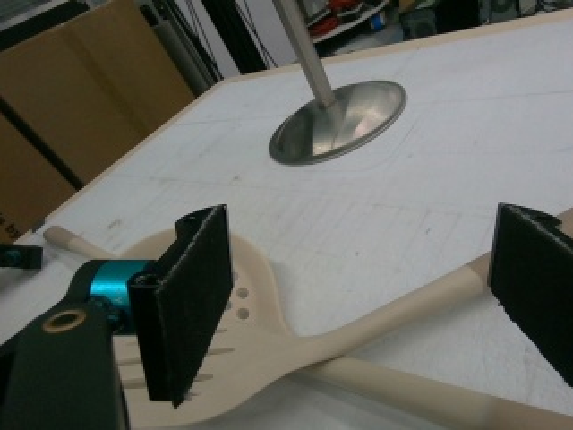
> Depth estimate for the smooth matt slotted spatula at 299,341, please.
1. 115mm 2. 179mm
2
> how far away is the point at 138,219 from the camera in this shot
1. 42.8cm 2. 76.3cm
1
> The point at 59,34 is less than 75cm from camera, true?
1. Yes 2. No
2
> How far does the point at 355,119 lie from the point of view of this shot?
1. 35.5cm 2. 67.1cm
1
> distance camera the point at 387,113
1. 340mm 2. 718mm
1
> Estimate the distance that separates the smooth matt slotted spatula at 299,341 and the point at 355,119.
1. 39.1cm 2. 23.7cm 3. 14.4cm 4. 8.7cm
2
